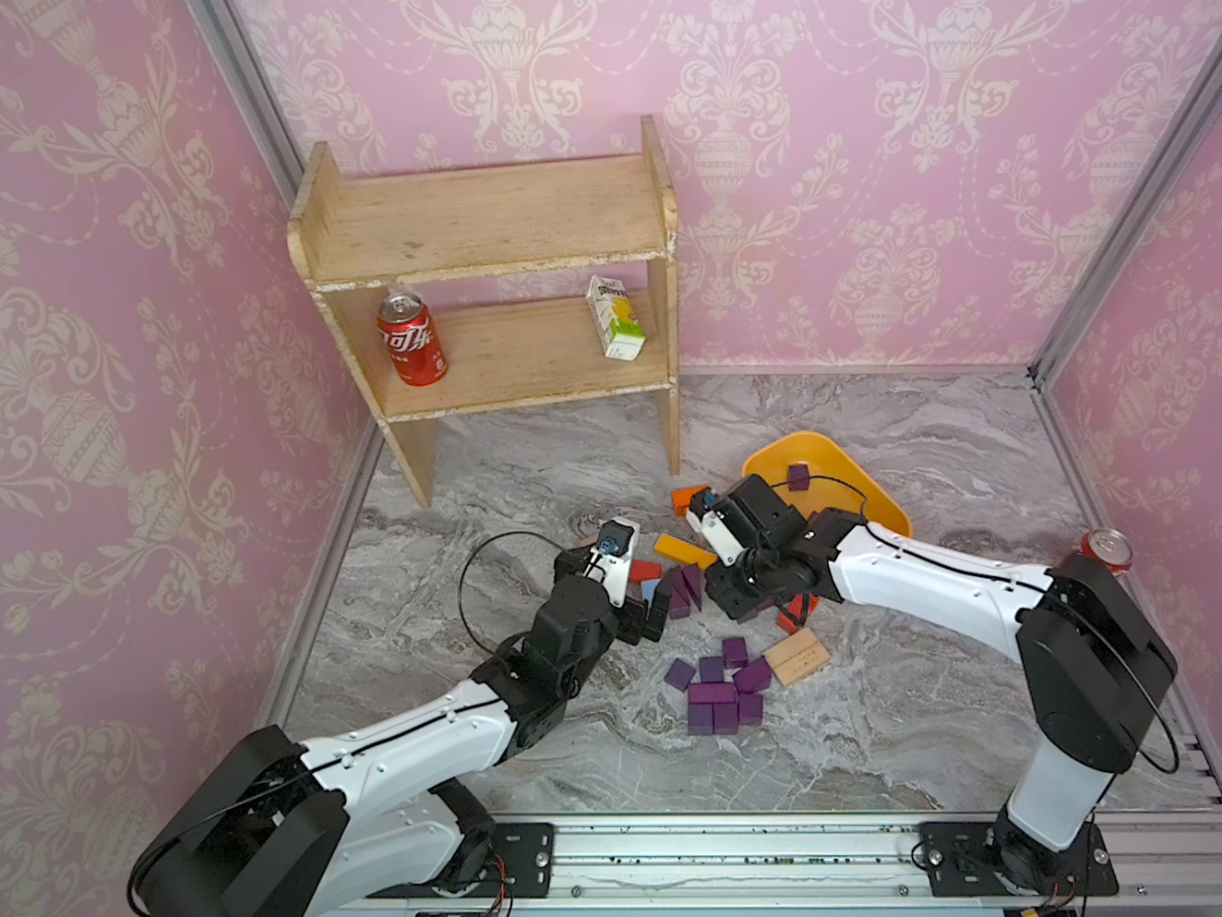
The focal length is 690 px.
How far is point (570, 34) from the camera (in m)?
0.833
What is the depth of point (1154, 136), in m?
0.926
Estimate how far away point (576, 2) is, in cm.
80.5
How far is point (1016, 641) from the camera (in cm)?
47.1
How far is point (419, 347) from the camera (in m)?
0.858
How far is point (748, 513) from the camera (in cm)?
70.2
